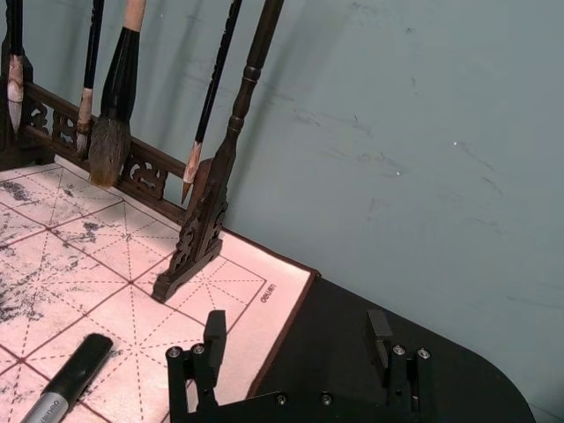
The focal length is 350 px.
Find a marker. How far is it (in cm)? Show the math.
Location: (75, 374)
Edge pixels: (56, 374), (82, 392)
Size in pixels = √((82 - 56)² + (392 - 374)²) = 32 px
Physical size ≈ 1.9 cm
Distance = focal length · physical size / size in pixels = 350 · 1.9 / 32 = 20.8 cm
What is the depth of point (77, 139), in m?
0.333
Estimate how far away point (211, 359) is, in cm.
13.7
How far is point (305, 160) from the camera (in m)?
0.398
